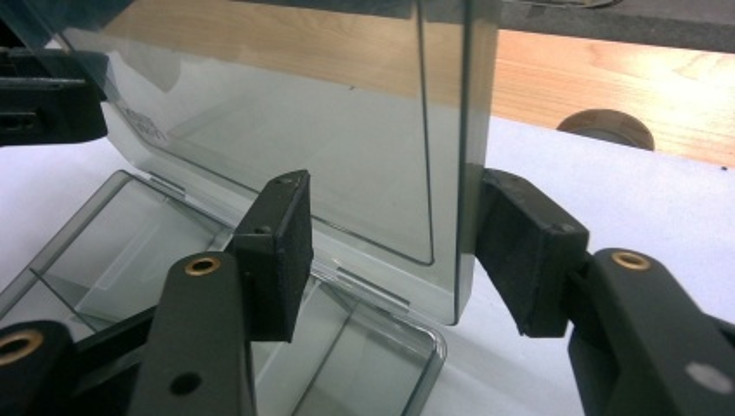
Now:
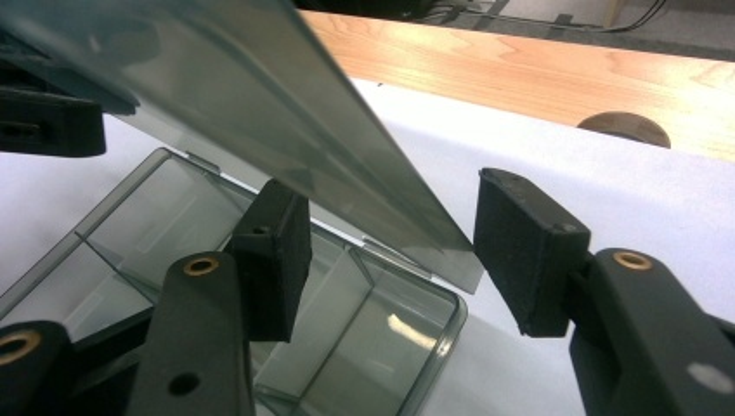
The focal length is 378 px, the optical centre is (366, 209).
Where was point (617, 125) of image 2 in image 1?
[600, 123]
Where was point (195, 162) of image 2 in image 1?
[157, 185]
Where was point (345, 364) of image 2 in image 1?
[325, 397]
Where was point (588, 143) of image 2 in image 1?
[570, 146]
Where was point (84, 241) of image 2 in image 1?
[39, 279]
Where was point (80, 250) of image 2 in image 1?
[36, 289]
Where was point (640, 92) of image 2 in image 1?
[622, 87]
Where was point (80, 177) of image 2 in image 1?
[41, 199]
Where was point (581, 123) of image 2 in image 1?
[562, 123]
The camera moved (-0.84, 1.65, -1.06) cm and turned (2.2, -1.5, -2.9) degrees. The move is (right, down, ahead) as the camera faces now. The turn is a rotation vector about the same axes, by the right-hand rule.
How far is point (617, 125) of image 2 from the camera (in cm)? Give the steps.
Match in image 1: (600, 123)
Lens distortion: small
Without the rotation = (600, 123) rotated by (-2.2, 1.5, 2.9) degrees = (616, 149)
Parallax in y = 149 − 125 = 24 px
Pixels from centre = 149 − 209 = -60 px
Depth = (focal length × move down − pixels from centre × move ahead) ÷ parallax = (378 × 1.65 − (-60) × (-1.06)) ÷ 24 = (623.7 − 63.6) ÷ 24 = 560.1 ÷ 24 = 23.3 cm
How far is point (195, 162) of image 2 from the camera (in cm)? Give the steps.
Match in image 1: (157, 185)
Lens distortion: small
Without the rotation = (157, 185) rotated by (-2.2, 1.5, 2.9) degrees = (171, 190)
Parallax in y = 190 − 162 = 28 px
Pixels from centre = 190 − 209 = -19 px
Depth = (focal length × move down − pixels from centre × move ahead) ÷ parallax = (378 × 1.65 − (-19) × (-1.06)) ÷ 28 = (623.7 − 20.14) ÷ 28 = 603.56 ÷ 28 = 21.6 cm
